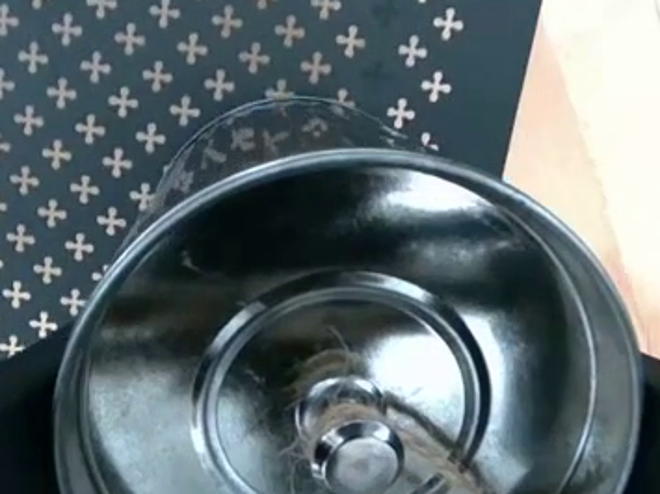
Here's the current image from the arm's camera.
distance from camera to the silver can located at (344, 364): 0.085 metres
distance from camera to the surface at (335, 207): 0.079 metres
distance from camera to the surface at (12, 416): 0.068 metres
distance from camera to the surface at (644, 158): 0.319 metres
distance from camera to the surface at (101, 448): 0.082 metres
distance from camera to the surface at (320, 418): 0.081 metres
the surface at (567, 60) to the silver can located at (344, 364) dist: 0.270 metres
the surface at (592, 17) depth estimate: 0.302 metres
